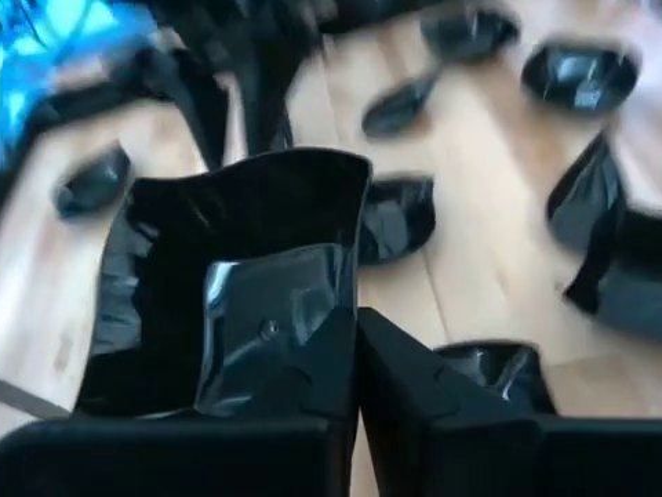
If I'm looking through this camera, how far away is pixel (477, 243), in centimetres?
32.5

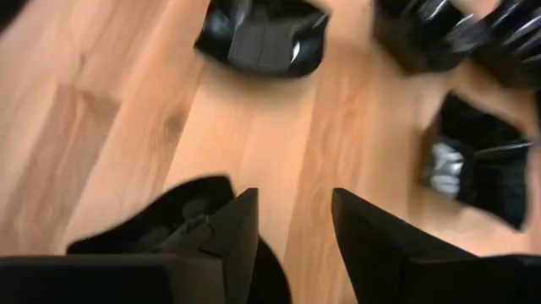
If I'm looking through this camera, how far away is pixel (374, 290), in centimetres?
7.3

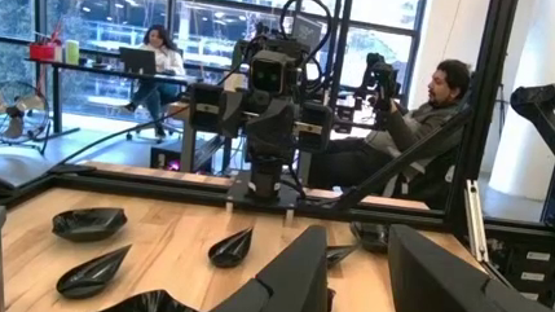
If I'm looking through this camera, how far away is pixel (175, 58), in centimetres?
410.7

